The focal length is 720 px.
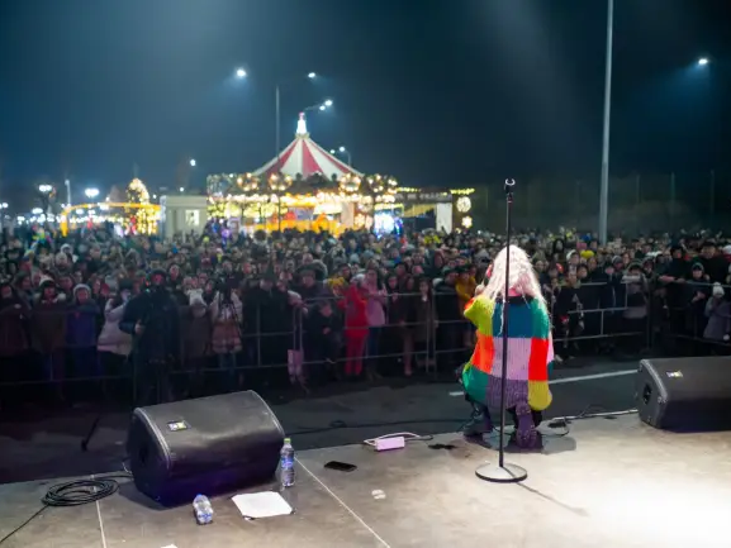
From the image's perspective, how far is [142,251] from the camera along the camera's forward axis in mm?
17988

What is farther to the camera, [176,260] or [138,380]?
[176,260]

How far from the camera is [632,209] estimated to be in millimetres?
36136

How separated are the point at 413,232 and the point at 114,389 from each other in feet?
72.3

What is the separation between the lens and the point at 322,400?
9.16 m

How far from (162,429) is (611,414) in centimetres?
478

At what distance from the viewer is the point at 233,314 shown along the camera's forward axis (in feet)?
30.8

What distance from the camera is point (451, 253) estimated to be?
554 inches

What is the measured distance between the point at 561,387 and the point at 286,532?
5.90m

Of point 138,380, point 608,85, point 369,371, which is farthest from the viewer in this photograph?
point 608,85

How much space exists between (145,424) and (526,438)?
332 cm

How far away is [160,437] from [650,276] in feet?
32.5

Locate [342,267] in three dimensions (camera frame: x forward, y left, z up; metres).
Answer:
(11.76, 0.37, 0.10)

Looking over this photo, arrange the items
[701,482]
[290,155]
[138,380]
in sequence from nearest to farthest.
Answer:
[701,482] < [138,380] < [290,155]

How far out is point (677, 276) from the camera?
39.8ft

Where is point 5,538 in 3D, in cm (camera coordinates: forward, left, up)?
(467, 233, -172)

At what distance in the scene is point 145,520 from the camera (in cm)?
495

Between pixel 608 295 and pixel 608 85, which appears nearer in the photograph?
pixel 608 295

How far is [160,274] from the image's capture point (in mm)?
9094

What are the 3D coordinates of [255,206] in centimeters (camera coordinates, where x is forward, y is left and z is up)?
(3001, 460, 280)

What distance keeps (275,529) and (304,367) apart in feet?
17.2

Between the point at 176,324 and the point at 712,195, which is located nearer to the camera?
the point at 176,324

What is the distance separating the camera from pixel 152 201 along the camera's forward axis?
61.5 meters
